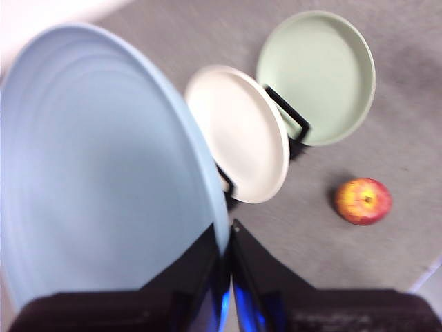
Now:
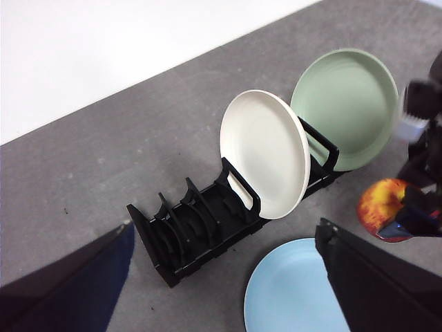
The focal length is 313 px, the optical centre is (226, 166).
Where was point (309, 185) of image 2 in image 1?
hidden
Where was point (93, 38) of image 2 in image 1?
out of view
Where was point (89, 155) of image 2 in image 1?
hidden
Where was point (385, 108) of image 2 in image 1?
[359, 81]
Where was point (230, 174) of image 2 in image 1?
hidden
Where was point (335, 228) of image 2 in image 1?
on the gripper
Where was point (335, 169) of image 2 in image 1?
[308, 143]
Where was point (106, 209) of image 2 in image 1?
hidden
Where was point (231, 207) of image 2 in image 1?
hidden
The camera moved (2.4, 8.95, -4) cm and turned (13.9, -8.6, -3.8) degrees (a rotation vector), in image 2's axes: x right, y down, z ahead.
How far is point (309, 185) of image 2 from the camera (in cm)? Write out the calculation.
Match in image 1: hidden, so can't triangulate
Depth ≈ 53.2 cm
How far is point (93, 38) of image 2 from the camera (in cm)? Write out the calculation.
Match in image 1: out of view, so can't triangulate
Depth ≈ 68.9 cm
